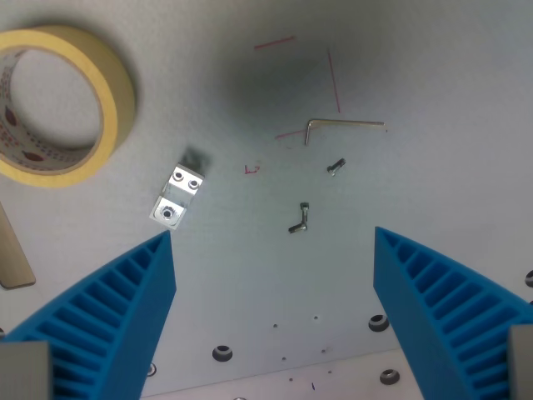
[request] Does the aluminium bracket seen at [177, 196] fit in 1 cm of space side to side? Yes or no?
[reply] No.
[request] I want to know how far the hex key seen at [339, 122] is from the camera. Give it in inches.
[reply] Roughly 14.5 in from the viewpoint.
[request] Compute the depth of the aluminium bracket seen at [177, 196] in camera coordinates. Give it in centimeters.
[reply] Approximately 36.1 cm.
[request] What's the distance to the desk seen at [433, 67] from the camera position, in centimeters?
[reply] 35.5 cm, roughly.
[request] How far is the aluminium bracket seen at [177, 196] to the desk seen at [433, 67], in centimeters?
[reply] Roughly 20.2 cm.
